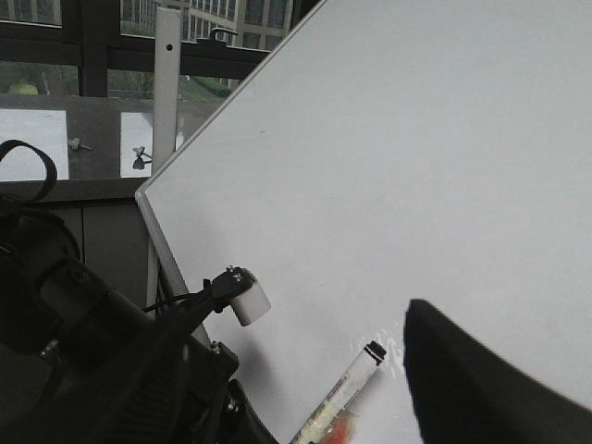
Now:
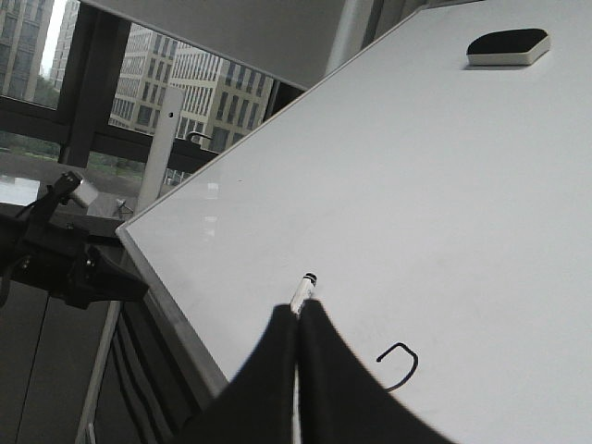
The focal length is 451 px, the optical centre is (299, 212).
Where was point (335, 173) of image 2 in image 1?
[383, 129]
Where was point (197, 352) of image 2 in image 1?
hidden
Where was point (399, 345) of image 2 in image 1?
out of view
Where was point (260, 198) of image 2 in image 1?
[288, 163]
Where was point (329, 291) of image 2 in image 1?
[385, 344]
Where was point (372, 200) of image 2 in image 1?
[438, 183]
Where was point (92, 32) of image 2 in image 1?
out of view
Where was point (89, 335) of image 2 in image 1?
[135, 293]
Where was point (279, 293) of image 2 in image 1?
[319, 332]
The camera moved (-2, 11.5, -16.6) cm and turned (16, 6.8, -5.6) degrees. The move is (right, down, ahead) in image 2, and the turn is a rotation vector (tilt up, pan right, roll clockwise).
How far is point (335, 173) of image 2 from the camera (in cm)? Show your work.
Same point in image 1: (383, 129)
Lens distortion: small
Without the rotation = (383, 129) rotated by (-16, -6.8, 5.6) degrees = (329, 262)
Parallax in y = 262 - 173 = 89 px
Pixels from centre = 262 - 212 = 50 px
Depth = (focal length * move down - pixels from centre * move ahead) / parallax = (451 * 11.5 - 50 * (-16.6)) / 89 = (5186.5 - (-830)) / 89 = 6016.5 / 89 = 67.6 cm
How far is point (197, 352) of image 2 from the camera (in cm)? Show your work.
Same point in image 1: hidden, so can't triangulate
Depth by eye ~ 49.4 cm
